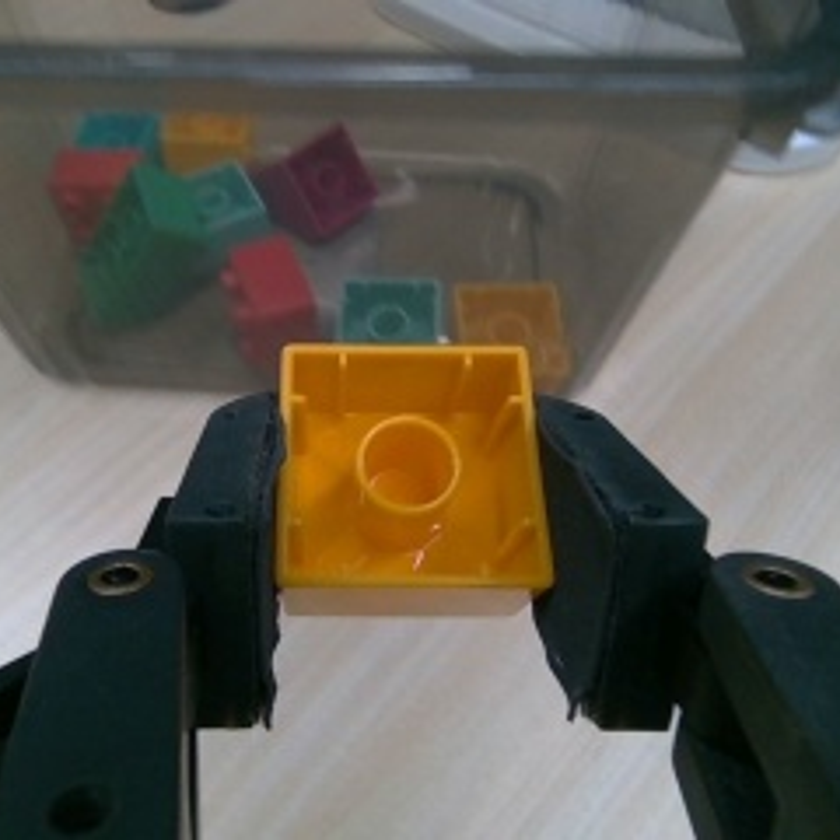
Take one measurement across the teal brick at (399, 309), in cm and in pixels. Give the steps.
Real size ≈ 2.6 cm
Edge pixels: (344, 309), (439, 309)
Size in pixels = 439 - 344 = 95 px
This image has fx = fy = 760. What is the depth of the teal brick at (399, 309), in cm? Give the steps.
Depth = focal length × real size / size in pixels = 760 × 2.6 / 95 = 20.8 cm
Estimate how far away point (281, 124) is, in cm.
15.4
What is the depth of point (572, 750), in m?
0.191
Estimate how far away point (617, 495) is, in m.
0.077
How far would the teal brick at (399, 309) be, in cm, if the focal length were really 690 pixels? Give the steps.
Depth = focal length × real size / size in pixels = 690 × 2.6 / 95 = 18.9 cm
